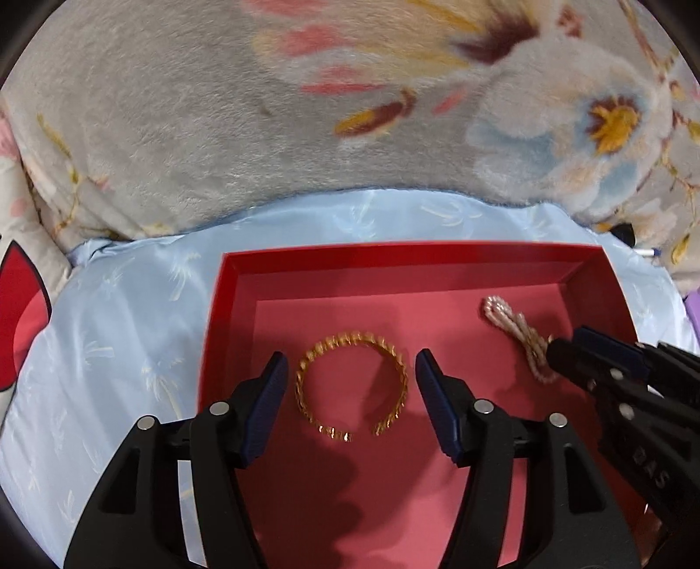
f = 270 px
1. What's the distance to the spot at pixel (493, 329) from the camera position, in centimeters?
Around 14.9 cm.
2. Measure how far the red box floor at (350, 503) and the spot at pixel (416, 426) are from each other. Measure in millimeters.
Somewhere around 55 mm.
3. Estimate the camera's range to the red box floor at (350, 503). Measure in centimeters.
Approximately 10.4 cm.
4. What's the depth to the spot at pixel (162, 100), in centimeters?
It's roughly 11.6 cm from the lens.
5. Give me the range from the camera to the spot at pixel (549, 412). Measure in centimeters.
About 11.9 cm.
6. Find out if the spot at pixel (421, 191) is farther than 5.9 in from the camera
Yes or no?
yes
